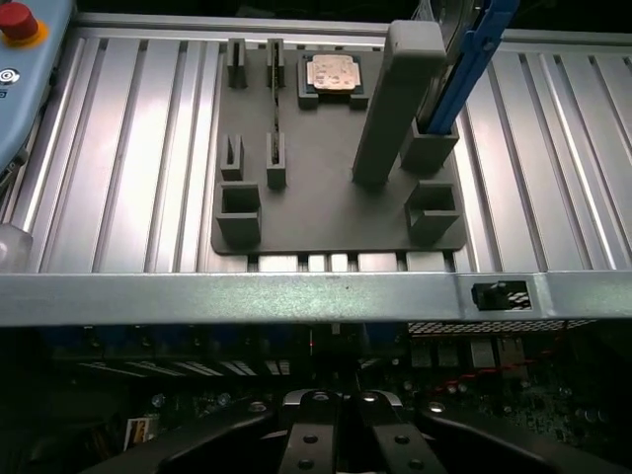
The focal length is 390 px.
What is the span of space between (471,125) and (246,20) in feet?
0.858

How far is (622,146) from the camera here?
379mm

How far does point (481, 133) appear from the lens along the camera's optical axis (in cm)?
37.7

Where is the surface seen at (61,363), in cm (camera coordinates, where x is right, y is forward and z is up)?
(-10.5, 16.0, -5.1)

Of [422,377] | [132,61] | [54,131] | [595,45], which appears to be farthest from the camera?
[595,45]

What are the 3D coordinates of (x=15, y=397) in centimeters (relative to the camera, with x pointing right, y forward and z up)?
(-11.2, 14.4, -5.8)

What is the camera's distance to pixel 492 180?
1.165 ft

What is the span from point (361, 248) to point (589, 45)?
37.5 cm

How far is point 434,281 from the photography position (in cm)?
13.0

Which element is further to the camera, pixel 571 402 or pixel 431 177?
pixel 431 177

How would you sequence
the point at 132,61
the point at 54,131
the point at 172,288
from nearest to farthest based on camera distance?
the point at 172,288 → the point at 54,131 → the point at 132,61

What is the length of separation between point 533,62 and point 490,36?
0.782 ft

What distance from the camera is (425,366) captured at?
9.90 inches

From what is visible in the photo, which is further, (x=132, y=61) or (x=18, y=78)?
(x=132, y=61)

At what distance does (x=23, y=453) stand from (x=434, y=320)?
16.4cm

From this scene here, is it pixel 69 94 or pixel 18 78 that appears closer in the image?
pixel 18 78

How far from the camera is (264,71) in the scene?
383 millimetres

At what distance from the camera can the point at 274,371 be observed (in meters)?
0.226

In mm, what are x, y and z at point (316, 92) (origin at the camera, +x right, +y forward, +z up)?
(1, 360, 139)

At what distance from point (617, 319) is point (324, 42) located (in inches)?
15.01

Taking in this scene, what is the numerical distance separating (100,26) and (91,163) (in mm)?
176

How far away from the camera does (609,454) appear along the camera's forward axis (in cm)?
24.8

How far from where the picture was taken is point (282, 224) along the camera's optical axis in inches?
12.62
